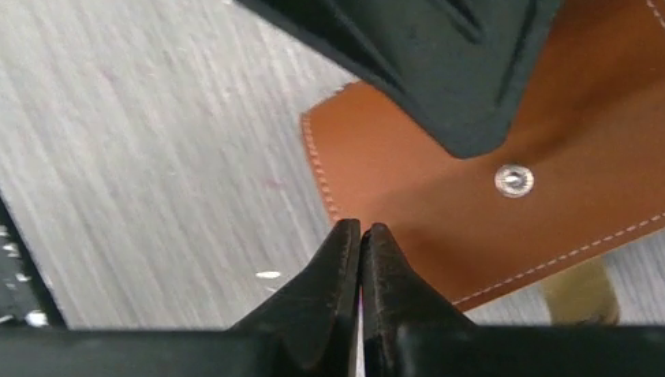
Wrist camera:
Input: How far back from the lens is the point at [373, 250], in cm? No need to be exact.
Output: 12
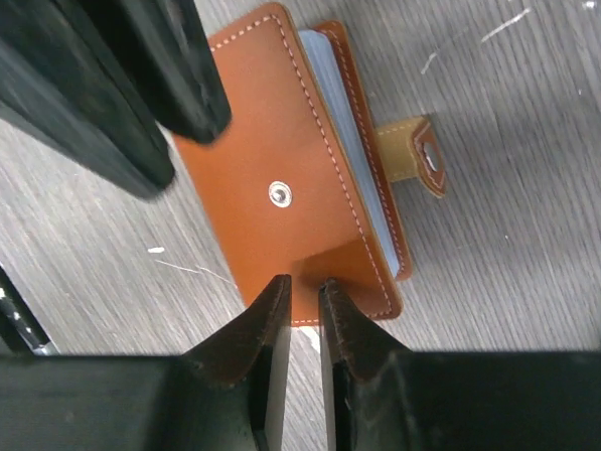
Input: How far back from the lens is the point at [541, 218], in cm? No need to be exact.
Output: 16
